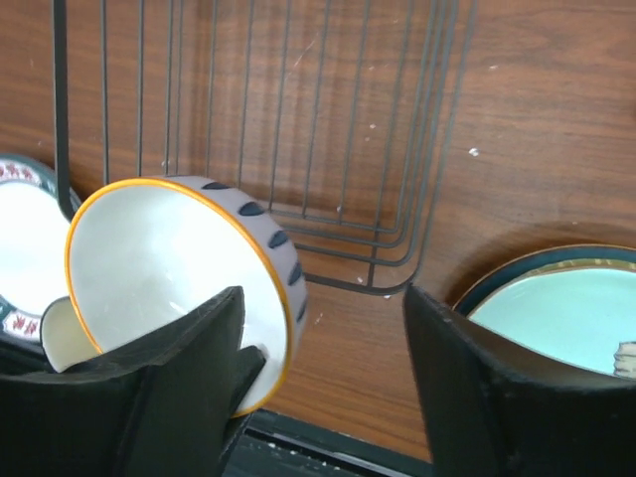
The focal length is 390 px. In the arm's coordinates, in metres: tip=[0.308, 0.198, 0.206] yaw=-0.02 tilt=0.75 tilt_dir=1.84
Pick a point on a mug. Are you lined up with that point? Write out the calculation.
Mug: pixel (157, 243)
Going straight down, the gripper lands at: (382, 230)
Offset right in the image ≈ -0.088 m
Offset up in the image ≈ 0.011 m (as if seen from straight overhead; perspective puts the point's pixel below the landing spot)
Image right, in the arm's axes = (cos(yaw), sin(yaw)) = (cos(-0.02), sin(-0.02)) = (1.000, -0.020)
Image up, in the arm's axes = (-sin(yaw), cos(yaw)) = (0.020, 1.000)
Move = offset right × image right + offset up × image up = -0.088 × (1.000, -0.020) + 0.011 × (0.020, 1.000) = (-0.088, 0.013) m
Goal = tip + move = (0.308, 0.198) + (-0.088, 0.013) = (0.220, 0.211) m
Distance to move = √((-0.088)² + 0.013²) = 0.089 m
Lined up (within 0.02 m)? 0.089 ≥ 0.02, so no
